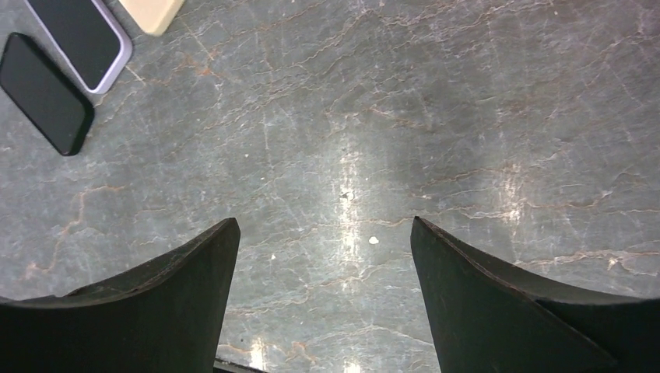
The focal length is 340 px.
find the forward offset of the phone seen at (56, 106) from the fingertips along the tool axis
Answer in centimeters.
23.2 centimeters

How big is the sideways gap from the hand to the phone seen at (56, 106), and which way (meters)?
0.306 meters left

